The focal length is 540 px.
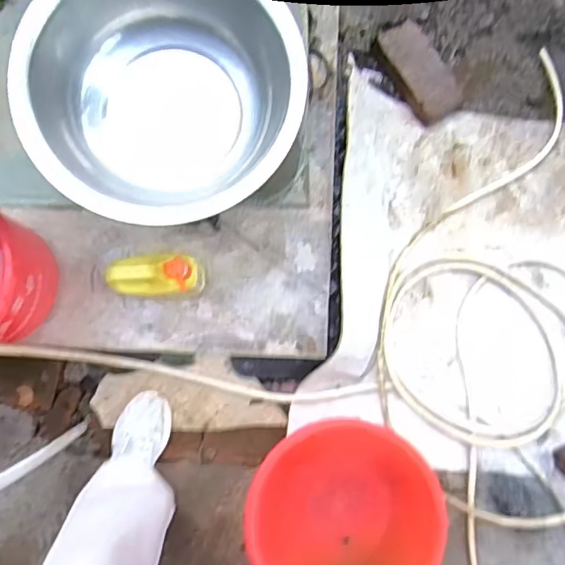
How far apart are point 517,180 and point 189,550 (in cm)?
107.8

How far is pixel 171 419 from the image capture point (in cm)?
109.1

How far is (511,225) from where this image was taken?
4.013 ft

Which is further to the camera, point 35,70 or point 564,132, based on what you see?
point 564,132

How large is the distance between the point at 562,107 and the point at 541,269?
1.315 ft

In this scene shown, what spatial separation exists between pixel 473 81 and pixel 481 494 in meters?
0.93

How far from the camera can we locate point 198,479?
3.590ft

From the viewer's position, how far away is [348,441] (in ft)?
3.31

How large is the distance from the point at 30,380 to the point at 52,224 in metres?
0.33

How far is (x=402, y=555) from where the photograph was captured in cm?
99.6

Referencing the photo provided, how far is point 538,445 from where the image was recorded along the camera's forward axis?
1.09 meters

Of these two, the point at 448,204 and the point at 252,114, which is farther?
the point at 448,204

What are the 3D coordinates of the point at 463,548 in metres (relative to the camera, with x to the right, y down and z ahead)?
(0.359, 0.527, 1.064)

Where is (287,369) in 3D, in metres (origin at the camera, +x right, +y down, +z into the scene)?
(0.011, 0.180, 1.112)

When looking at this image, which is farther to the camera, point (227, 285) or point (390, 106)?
point (390, 106)

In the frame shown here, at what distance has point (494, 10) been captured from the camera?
128.5 cm

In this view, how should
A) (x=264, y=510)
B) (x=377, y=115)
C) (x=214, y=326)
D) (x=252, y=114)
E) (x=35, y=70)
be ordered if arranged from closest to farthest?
(x=35, y=70) → (x=252, y=114) → (x=264, y=510) → (x=214, y=326) → (x=377, y=115)

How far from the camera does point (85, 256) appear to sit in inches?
43.56

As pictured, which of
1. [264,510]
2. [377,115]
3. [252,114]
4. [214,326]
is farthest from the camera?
[377,115]

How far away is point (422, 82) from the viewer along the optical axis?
1218 mm

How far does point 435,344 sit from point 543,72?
27.62 inches

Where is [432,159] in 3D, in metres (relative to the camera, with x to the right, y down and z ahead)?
(0.350, -0.288, 1.256)

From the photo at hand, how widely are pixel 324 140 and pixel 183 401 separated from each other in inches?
24.59
